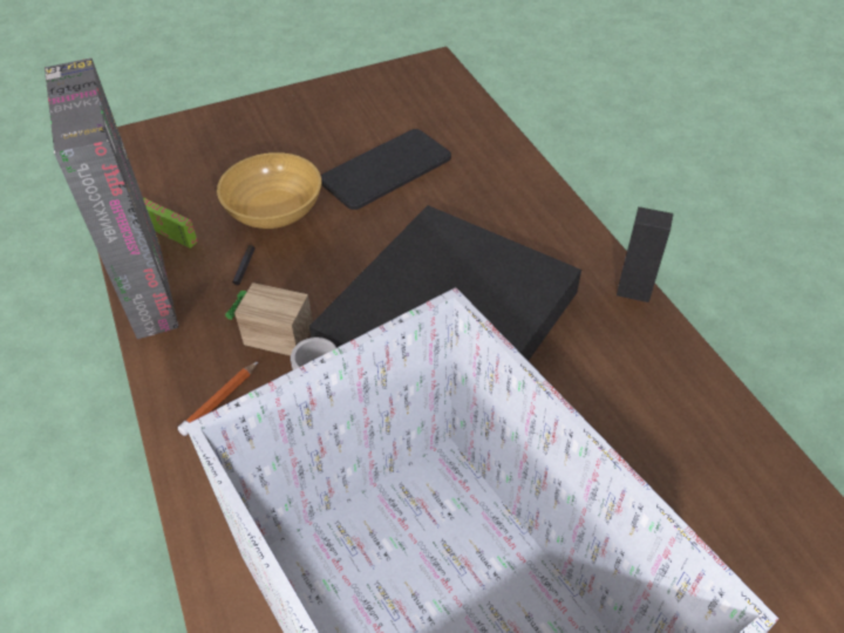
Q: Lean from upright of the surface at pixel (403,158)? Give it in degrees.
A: 90
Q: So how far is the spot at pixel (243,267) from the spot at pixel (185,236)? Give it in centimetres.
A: 7.3
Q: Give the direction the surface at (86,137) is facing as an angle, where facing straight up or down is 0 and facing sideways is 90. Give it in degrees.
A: 0
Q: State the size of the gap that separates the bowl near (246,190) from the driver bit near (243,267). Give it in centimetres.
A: 2.0
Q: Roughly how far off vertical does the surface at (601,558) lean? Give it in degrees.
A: 0
